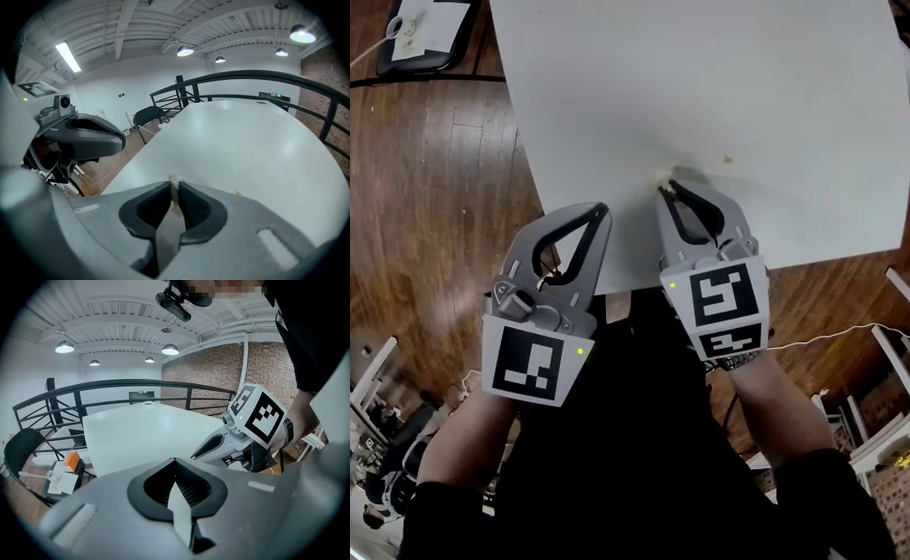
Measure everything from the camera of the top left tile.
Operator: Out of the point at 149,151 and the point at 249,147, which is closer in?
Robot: point at 249,147
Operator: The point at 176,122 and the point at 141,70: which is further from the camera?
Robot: point at 141,70
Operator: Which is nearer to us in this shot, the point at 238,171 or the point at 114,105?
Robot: point at 238,171
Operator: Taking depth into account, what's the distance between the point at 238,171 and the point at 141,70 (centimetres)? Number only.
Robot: 364.4
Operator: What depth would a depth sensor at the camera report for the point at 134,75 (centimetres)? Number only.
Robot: 231.3
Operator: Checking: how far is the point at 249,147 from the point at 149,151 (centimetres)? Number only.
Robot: 26.1
